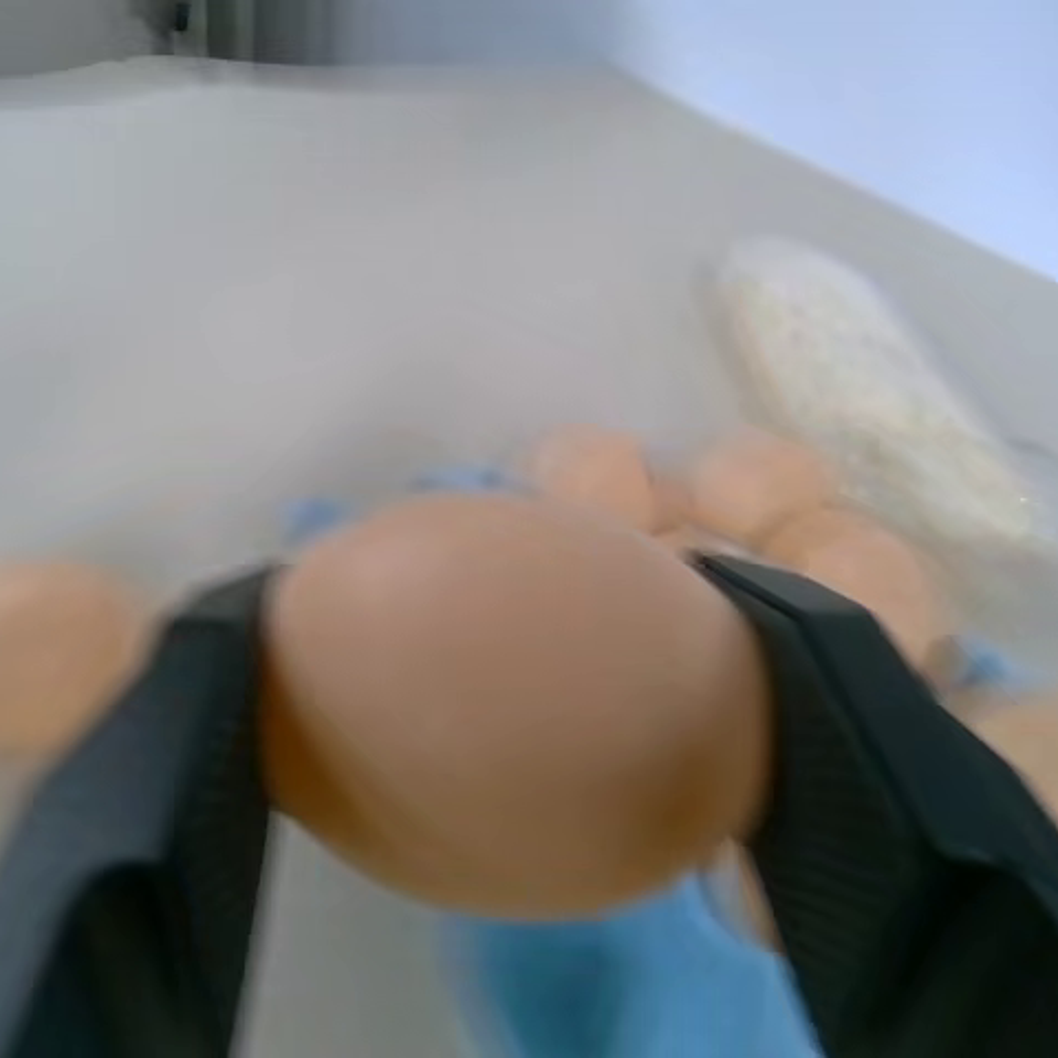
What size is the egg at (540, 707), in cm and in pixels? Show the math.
Real span ≈ 4.5 cm
Edges: (265, 707), (768, 707)
Apparent span = 768 − 265 = 503 px
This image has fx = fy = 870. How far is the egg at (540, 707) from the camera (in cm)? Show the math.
Distance from the camera = focal length × real span ÷ apparent span = 870 × 4.5 ÷ 503 = 7.8 cm
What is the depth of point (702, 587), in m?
0.084
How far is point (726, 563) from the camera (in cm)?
9.6
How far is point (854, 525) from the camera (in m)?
0.211
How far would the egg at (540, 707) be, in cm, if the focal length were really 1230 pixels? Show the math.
Distance from the camera = focal length × real span ÷ apparent span = 1230 × 4.5 ÷ 503 = 11.0 cm
